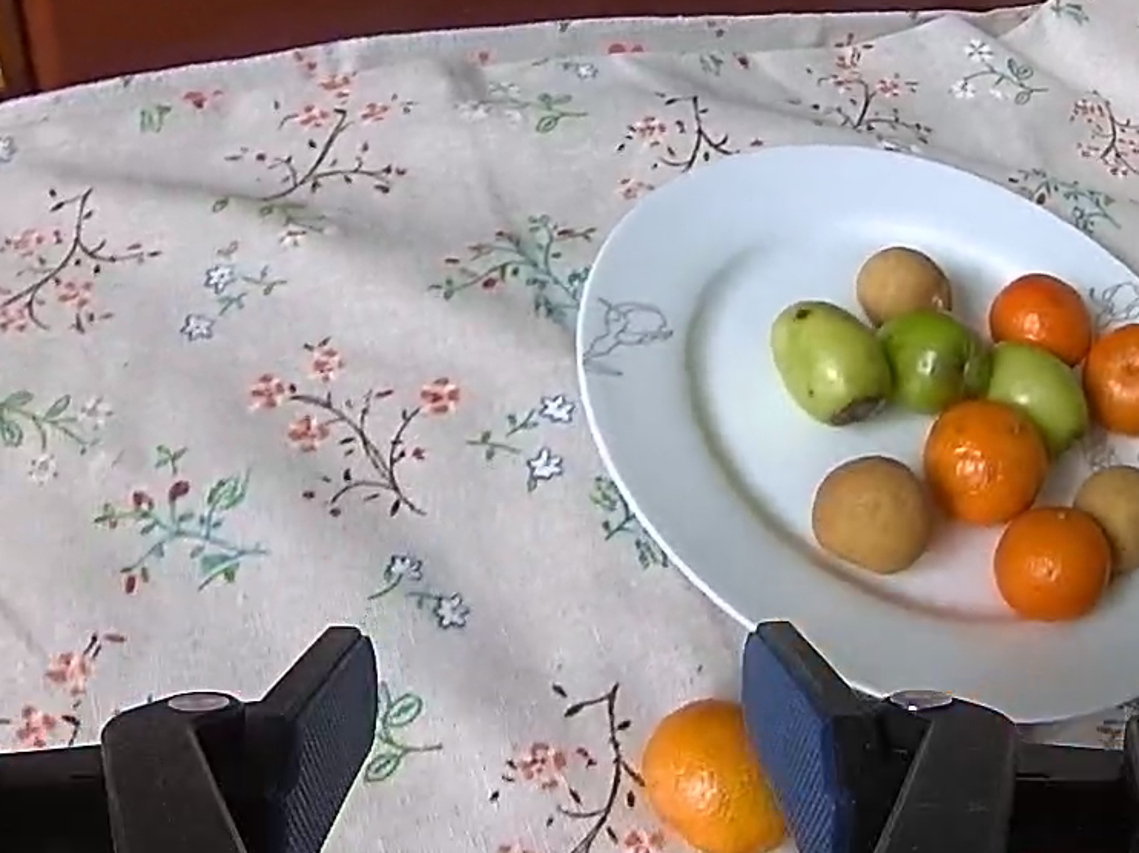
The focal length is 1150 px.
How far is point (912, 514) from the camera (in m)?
0.26
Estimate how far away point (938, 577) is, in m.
0.27
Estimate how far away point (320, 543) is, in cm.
26.2
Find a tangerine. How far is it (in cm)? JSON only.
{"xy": [984, 454], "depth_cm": 27.2}
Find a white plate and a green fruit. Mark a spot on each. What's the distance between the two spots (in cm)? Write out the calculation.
White plate: pixel (719, 462), depth ≈ 28.7 cm
Green fruit: pixel (831, 364), depth ≈ 28.7 cm
Gap across the image ≈ 3.8 cm
Depth gap = 28.7 - 28.7 = 0.0 cm
Total distance = sqrt(gap across the image^2 + depth gap^2) = sqrt(3.8^2 + 0.0^2) = 3.8 cm
